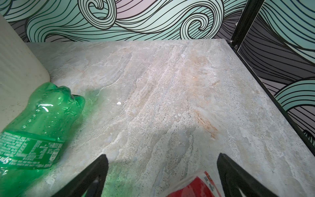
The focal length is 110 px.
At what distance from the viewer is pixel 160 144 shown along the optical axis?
176 millimetres

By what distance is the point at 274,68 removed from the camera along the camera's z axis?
0.295 metres

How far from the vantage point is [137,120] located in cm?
20.1

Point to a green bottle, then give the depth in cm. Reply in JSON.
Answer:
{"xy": [42, 123], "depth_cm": 13.7}

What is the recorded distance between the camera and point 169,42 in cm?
37.5

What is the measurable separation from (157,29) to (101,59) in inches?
8.35

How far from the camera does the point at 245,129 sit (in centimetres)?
19.1

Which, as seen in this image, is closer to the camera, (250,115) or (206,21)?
(250,115)

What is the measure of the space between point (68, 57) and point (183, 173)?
403 mm

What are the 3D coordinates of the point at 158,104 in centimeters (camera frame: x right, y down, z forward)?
(-0.7, 1.5, 22.2)

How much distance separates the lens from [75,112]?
0.547 ft

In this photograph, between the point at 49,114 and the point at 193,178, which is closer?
the point at 193,178

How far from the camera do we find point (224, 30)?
40.4cm

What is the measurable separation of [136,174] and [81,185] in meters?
0.101

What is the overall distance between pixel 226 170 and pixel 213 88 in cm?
19.3

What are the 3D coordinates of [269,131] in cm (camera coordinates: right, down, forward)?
(18.4, 5.4, 18.9)

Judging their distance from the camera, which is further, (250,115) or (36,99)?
(250,115)

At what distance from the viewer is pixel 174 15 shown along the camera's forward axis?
36.7 centimetres
